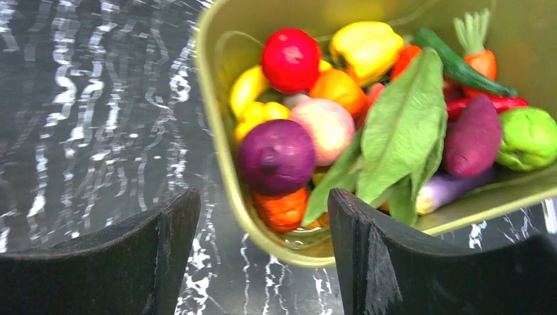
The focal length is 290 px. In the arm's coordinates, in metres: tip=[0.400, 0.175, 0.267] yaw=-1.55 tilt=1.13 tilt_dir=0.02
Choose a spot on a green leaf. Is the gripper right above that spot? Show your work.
Green leaf: at (341, 176)
Spot straight below the gripper: (268, 214)
Gap right in the image ≈ 0.075 m
Gap up in the image ≈ 0.034 m
Image right, in the arm's axes = (cos(yaw), sin(yaw)) = (cos(-1.55), sin(-1.55)) = (0.021, -1.000)
Image up, in the arm's axes = (-sin(yaw), cos(yaw)) = (1.000, 0.021)
Move = gap right × image right + gap up × image up = 0.075 × (0.021, -1.000) + 0.034 × (1.000, 0.021) = (0.036, -0.074) m
Target = tip + move = (0.400, 0.175) + (0.036, -0.074) = (0.436, 0.101) m
Length of the move = √(0.036² + (-0.074)²) = 0.082 m
Lined up (within 0.02 m)? 0.082 ≥ 0.02, so no
